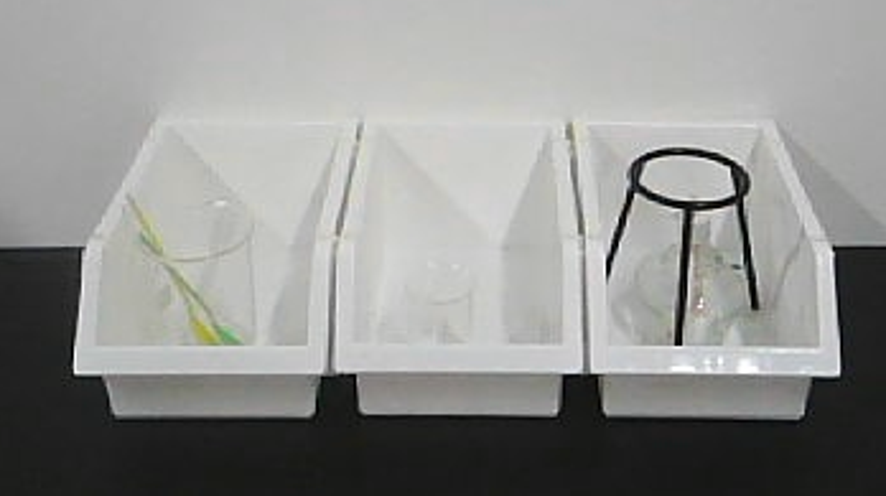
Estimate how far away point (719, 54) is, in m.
0.933
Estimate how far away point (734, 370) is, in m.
0.769
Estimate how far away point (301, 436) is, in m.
0.804
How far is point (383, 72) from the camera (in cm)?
94.3
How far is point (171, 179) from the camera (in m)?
0.944
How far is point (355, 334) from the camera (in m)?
0.779
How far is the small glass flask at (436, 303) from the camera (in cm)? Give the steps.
Actual span ≈ 5.7 cm
Edge pixels: (398, 303), (474, 303)
Span in the image = 474 − 398 = 76 px
Focal length ≈ 1250 px
Depth = focal length × actual span ÷ span in the image = 1250 × 5.7 ÷ 76 = 93.8 cm
